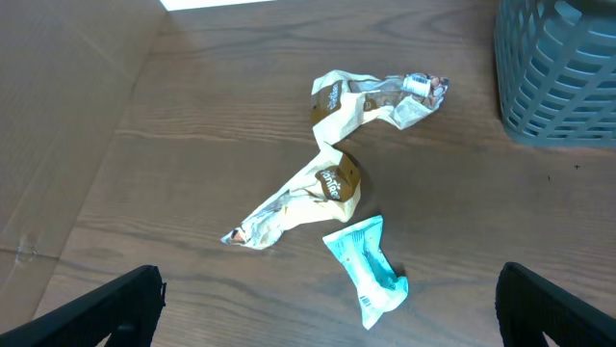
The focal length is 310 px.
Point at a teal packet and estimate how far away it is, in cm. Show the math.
Pixel: (353, 242)
Edges: (351, 225), (386, 312)
Size in pixels = √((386 − 351)² + (312 − 225)²) = 94 px
Real size ≈ 11.4 cm
Distance = focal length × real size / size in pixels = 310 × 11.4 / 94 = 37.6 cm
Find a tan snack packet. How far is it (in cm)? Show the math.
Pixel: (320, 194)
Edges: (264, 248), (353, 165)
Size in pixels = √((353 − 264)² + (248 − 165)²) = 122 px
Real size ≈ 17.3 cm
Distance = focal length × real size / size in pixels = 310 × 17.3 / 122 = 44.0 cm
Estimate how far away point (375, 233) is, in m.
0.415
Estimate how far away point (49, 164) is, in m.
0.534
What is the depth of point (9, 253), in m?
0.489
